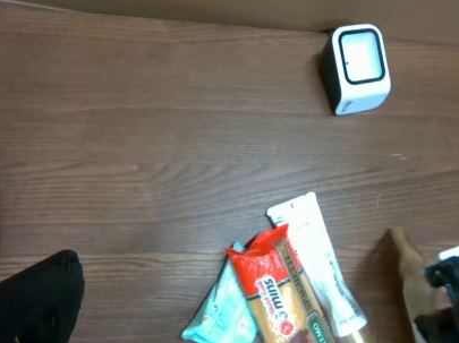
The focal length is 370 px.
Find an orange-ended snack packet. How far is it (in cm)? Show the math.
Position in the image: (283, 303)
Endpoints: (249, 307), (308, 283)
Span in the image = sqrt((308 - 249)^2 + (307 - 283)^2) = 64 px
Physical span ≈ 8.0 cm
Depth = focal length * physical span / span in the image = 370 * 8.0 / 64 = 46.2 cm
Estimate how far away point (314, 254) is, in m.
0.509
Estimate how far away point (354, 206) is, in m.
0.569
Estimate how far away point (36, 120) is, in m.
0.519
